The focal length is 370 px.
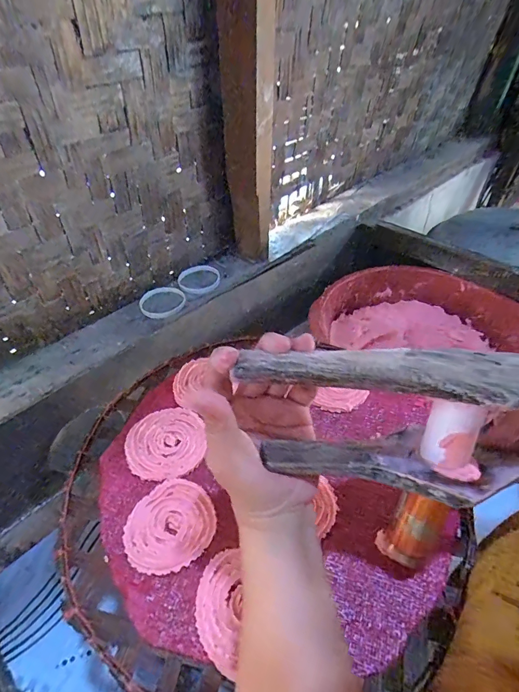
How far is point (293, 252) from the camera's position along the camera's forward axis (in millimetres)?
883

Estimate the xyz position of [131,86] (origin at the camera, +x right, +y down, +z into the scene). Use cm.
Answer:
(-17.8, -36.2, 52.0)

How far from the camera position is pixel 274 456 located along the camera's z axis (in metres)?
0.243

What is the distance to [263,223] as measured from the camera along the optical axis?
31.40 inches

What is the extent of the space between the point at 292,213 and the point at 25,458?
0.802m

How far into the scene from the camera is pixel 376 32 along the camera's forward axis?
26.69 inches

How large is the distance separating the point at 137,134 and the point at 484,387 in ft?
1.928

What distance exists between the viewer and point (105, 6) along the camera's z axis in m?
0.453

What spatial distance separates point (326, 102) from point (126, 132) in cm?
46.9

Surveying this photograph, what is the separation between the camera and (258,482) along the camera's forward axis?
0.744ft

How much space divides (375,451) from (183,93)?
601mm

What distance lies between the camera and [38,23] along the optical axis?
418 mm

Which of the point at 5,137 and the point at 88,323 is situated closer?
the point at 5,137

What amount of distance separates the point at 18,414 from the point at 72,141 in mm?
404

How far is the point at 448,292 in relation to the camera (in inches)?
28.45

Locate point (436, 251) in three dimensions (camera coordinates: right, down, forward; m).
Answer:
(0.341, -0.183, 0.717)

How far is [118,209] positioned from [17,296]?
210mm

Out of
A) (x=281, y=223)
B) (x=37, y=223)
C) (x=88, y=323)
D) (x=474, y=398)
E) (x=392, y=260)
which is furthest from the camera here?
(x=281, y=223)

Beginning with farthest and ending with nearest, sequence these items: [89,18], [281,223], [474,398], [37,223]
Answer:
[281,223], [37,223], [89,18], [474,398]

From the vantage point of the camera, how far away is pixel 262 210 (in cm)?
76.7

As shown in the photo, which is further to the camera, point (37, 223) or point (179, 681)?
point (37, 223)

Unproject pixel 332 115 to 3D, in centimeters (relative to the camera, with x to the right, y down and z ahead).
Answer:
(16.8, -53.1, 85.5)

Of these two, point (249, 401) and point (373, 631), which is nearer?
point (249, 401)
